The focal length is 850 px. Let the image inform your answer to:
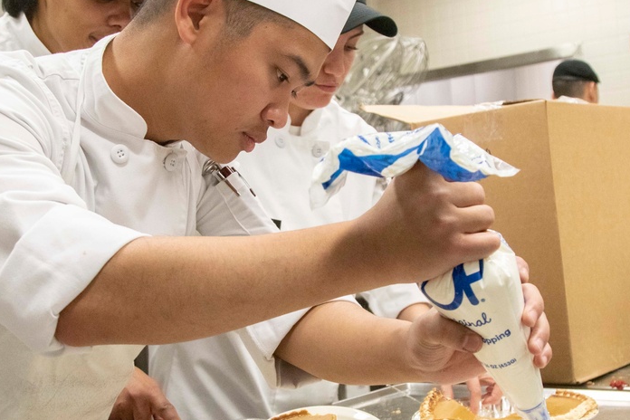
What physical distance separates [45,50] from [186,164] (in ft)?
3.26

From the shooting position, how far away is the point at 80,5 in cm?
208

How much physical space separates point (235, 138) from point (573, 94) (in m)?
4.08

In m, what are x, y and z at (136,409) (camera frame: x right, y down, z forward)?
(-0.36, 0.40, 1.68)

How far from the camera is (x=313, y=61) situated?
117cm

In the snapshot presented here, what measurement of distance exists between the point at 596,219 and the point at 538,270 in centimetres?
24

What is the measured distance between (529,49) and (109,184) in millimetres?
5784

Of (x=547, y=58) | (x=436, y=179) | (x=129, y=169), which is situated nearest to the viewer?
(x=436, y=179)

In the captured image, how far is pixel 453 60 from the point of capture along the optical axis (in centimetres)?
694

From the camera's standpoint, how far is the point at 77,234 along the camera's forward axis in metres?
0.87

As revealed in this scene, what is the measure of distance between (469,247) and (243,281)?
9.2 inches

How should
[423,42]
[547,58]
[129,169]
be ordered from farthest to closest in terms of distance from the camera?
[547,58]
[423,42]
[129,169]

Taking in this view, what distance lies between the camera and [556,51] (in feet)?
21.1

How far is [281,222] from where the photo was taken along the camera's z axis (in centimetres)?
225

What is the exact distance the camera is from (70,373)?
1206 mm

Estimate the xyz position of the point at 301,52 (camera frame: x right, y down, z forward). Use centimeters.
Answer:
(-2, -21, 116)

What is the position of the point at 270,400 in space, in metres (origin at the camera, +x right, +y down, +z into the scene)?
(-0.11, 0.48, 2.10)

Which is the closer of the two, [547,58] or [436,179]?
[436,179]

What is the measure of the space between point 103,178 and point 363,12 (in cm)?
109

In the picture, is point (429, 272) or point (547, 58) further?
point (547, 58)

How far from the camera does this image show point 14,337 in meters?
1.14

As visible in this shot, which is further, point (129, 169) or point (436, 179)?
point (129, 169)

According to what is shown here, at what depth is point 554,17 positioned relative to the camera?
6.50m
